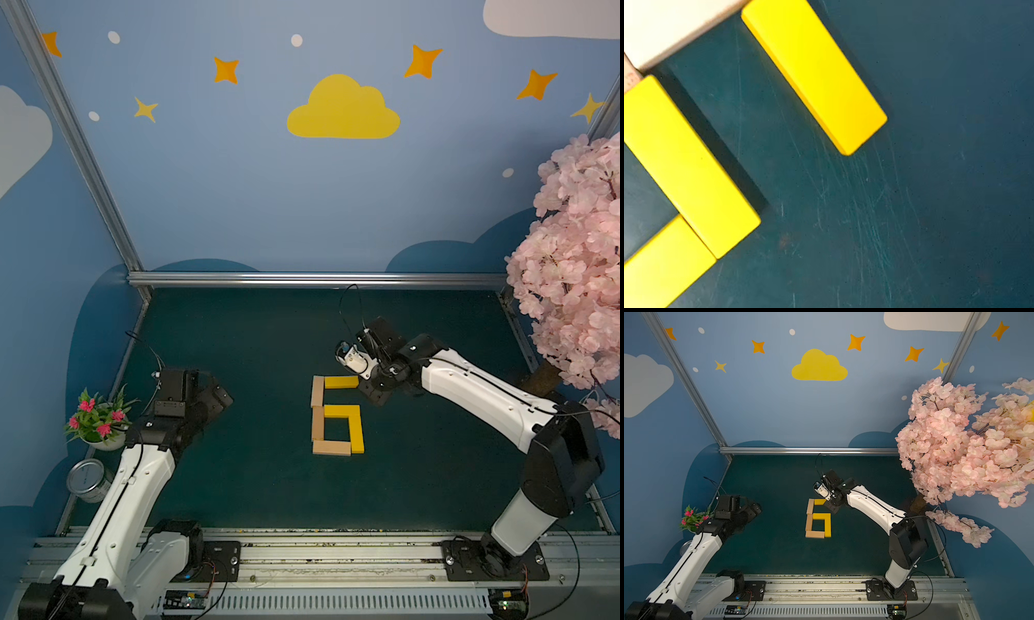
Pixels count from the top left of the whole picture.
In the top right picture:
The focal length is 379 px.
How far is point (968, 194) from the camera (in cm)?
23.9
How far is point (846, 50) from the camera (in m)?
0.217
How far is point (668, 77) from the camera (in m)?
0.201
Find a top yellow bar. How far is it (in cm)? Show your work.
Position in the image: (813, 62)
Edges: (790, 83), (839, 47)
Apparent span = sqrt((839 - 790)^2 + (83 - 47)^2) = 61 px
True span: about 3.2 cm
Depth = focal length * true span / apparent span = 379 * 3.2 / 61 = 19.9 cm
